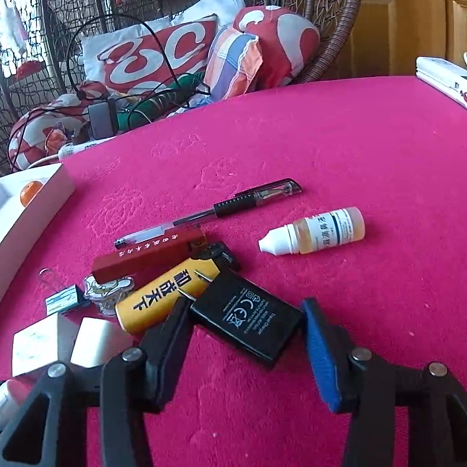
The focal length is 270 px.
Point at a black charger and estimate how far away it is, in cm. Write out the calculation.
Location: (247, 322)
Edges: (204, 290), (288, 341)
Size in pixels = sqrt((288 - 204)**2 + (341 - 290)**2) = 98 px
Actual size ~ 4.1 cm
Depth = focal length * actual size / size in pixels = 270 * 4.1 / 98 = 11.3 cm
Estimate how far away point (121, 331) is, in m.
0.128
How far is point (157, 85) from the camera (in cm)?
64.1
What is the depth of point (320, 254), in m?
0.154
